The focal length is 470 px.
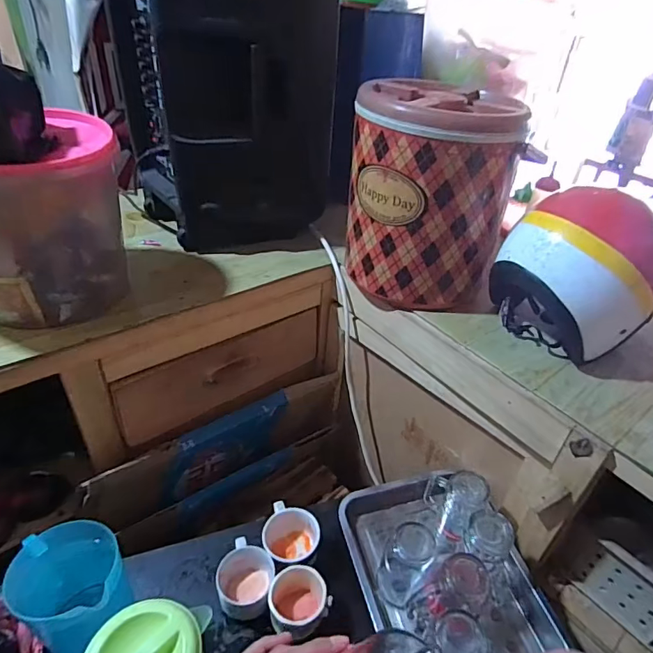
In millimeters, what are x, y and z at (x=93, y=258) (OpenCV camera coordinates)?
(-344, -101, 728)

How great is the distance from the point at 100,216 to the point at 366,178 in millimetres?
404

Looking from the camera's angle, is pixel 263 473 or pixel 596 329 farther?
pixel 263 473

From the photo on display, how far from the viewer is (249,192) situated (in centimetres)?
94.8

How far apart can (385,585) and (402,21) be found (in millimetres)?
1230

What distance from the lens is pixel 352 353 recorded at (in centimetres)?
98.2

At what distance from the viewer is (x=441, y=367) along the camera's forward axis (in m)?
0.785

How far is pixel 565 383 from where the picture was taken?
670mm

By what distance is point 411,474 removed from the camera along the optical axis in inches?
38.76

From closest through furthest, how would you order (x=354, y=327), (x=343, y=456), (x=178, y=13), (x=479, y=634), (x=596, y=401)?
(x=479, y=634), (x=596, y=401), (x=178, y=13), (x=354, y=327), (x=343, y=456)

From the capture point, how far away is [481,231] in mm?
737

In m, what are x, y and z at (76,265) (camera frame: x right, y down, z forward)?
(-0.362, -0.089, 0.713)

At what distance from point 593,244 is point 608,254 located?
0.023m

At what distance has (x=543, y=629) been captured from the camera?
0.662 meters

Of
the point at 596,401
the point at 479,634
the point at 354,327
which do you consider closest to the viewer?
the point at 479,634

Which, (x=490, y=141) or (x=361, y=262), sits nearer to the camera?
(x=490, y=141)

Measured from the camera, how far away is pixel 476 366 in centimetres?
72.1

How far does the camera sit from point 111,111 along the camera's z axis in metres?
1.230

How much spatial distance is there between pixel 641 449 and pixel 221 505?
0.745 m

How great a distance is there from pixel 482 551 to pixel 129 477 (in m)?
0.565

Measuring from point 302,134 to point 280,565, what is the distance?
0.755 metres

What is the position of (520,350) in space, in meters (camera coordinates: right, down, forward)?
(0.320, 0.039, 0.739)
